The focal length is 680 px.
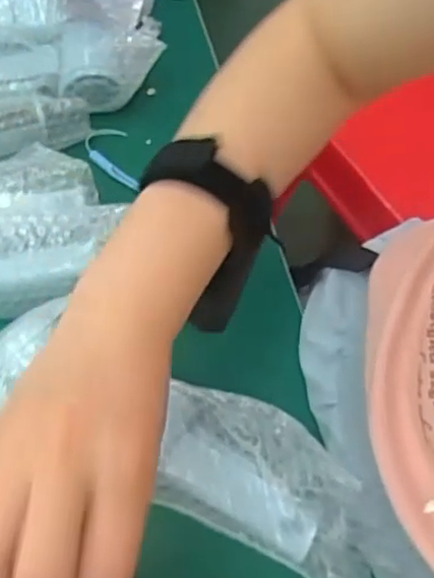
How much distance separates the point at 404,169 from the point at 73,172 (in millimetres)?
448

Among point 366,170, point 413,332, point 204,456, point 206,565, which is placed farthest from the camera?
point 366,170

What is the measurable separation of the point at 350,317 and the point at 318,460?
9.2 centimetres

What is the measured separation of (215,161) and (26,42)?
10.79 inches

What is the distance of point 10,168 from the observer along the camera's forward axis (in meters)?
0.49

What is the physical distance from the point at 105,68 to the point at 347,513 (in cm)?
35.7

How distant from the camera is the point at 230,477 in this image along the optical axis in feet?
1.51

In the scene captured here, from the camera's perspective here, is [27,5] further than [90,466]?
Yes

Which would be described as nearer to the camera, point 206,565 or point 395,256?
point 395,256

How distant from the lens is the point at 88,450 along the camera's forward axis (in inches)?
9.45

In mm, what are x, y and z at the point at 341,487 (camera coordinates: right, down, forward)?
(68, 109, 427)

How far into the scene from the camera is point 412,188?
0.82 meters

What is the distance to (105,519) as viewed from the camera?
237 mm

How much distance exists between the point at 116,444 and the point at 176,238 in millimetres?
100

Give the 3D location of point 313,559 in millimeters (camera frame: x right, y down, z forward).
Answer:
(56, 161, 464)

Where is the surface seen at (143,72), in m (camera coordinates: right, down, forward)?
(-0.059, -0.179, 0.542)

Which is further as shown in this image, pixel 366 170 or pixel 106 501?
pixel 366 170

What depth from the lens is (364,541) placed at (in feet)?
1.41

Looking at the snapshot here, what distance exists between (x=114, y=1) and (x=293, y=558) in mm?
472

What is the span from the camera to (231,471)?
46.3 centimetres

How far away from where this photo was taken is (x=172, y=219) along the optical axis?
1.013 ft

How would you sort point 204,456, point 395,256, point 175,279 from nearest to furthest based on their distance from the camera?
point 175,279
point 395,256
point 204,456

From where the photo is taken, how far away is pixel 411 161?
2.617 feet
